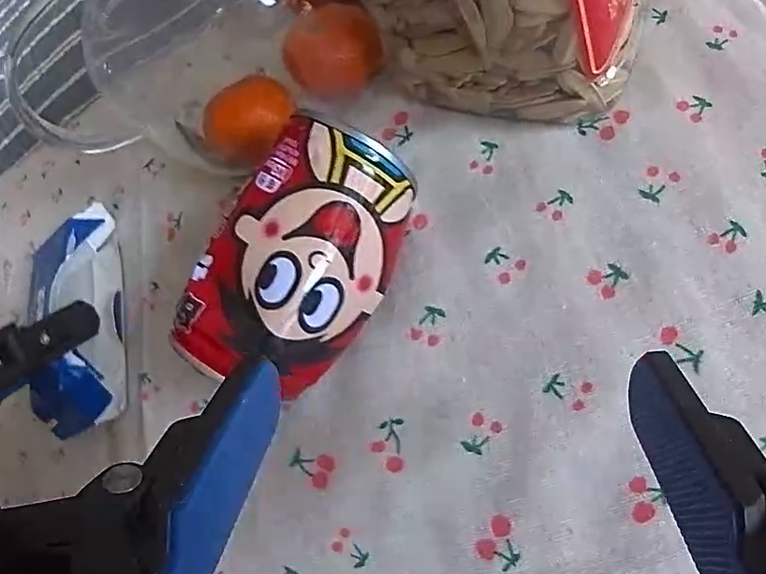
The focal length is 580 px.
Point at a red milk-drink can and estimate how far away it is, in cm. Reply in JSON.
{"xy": [293, 272], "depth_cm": 16.0}
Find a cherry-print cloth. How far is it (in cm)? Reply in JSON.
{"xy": [454, 573], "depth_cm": 15.2}
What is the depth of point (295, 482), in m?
0.179
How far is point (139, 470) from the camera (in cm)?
7.2
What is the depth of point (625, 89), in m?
0.199
